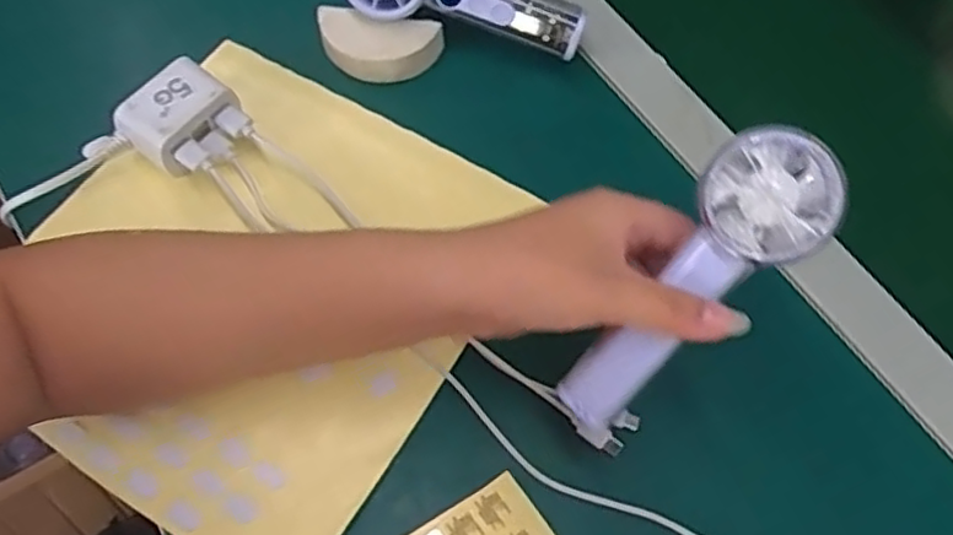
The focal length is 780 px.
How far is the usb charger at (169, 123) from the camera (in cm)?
44.8
